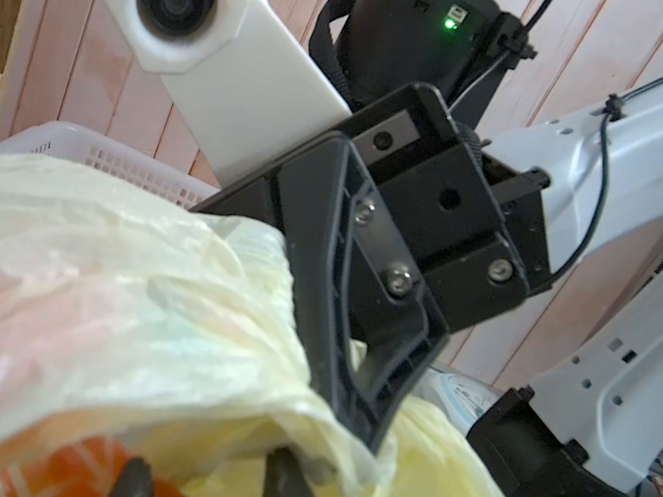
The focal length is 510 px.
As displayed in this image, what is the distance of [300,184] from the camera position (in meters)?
0.14

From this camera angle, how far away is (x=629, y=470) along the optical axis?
0.39 meters

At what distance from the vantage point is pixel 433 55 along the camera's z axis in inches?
8.44

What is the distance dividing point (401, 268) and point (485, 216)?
0.03 m

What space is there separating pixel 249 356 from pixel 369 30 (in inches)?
6.72

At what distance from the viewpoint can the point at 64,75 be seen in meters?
0.57

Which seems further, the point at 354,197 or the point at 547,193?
the point at 547,193

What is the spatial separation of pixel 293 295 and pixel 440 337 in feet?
0.21

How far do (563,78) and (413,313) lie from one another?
59.5 centimetres

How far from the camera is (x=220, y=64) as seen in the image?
0.14m

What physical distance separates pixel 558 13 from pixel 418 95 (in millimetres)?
560

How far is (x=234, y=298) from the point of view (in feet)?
0.30

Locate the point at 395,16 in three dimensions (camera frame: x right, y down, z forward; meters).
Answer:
(0.025, -0.090, 0.213)

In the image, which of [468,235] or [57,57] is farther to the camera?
[57,57]

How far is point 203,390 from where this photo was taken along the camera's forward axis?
7.7 cm

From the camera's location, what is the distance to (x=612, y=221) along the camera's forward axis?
287mm

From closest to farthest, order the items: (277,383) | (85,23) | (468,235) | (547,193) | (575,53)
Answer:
(277,383) < (468,235) < (547,193) < (85,23) < (575,53)

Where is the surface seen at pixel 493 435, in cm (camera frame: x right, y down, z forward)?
(10.8, 12.2, 41.9)

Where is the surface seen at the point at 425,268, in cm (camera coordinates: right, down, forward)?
(2.6, 0.5, 16.7)

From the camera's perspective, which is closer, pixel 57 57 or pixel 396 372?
pixel 396 372

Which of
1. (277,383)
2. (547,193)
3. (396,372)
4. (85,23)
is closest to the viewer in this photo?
(277,383)

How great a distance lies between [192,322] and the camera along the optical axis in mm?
83

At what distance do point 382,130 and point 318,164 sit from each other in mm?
32
